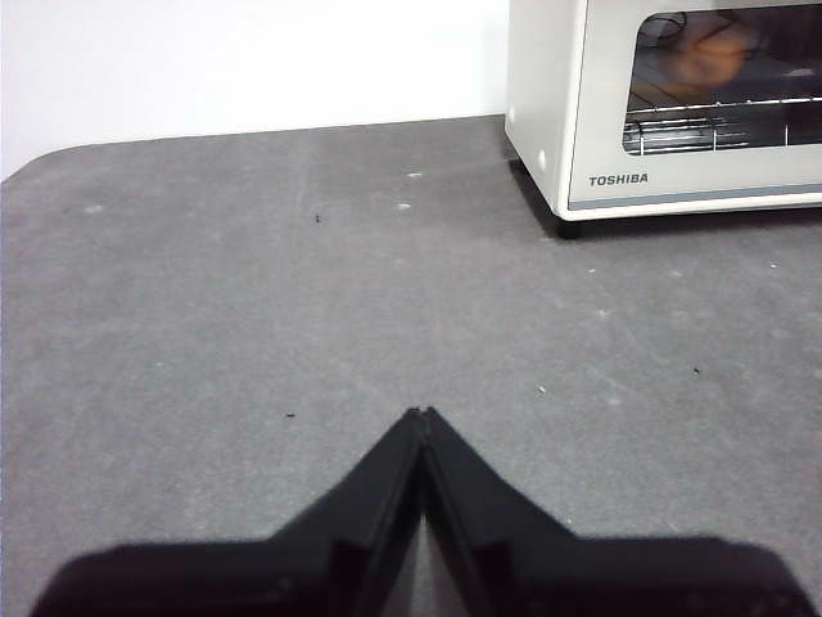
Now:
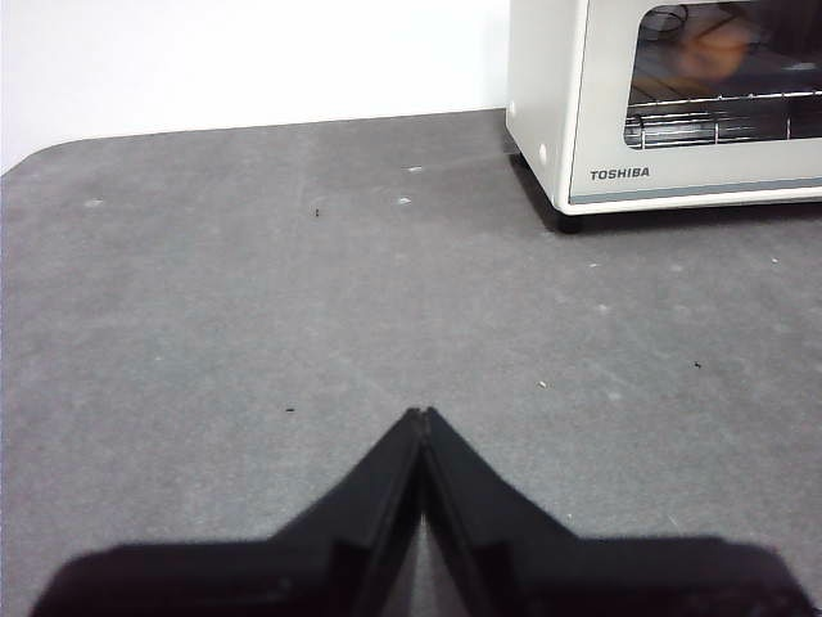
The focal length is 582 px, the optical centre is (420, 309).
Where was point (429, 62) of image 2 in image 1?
[429, 68]
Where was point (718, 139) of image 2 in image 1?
[716, 145]
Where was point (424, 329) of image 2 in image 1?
[424, 335]
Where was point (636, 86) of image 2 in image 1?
[634, 92]
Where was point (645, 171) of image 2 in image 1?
[643, 177]
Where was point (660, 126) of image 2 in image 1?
[659, 132]
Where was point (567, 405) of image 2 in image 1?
[566, 411]
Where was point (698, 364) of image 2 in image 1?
[697, 369]
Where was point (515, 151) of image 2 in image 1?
[515, 157]
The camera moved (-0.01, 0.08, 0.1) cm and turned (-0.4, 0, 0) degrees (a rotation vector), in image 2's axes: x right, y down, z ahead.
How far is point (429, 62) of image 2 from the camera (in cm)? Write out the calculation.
In image 1: (429, 68)
Lens distortion: small
With the camera's turn undone = (429, 68) rotated by (0.4, 0, 0) degrees = (429, 63)
Parallax in y = 63 - 62 = 1 px, too small to triangulate
Depth ≈ 70.8 cm
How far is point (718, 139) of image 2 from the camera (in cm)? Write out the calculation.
In image 1: (716, 145)
Lens distortion: small
With the camera's turn undone = (716, 145) rotated by (0.4, 0, 0) degrees = (717, 141)
Parallax in y = 141 - 139 = 2 px, too small to triangulate
Depth ≈ 39.2 cm
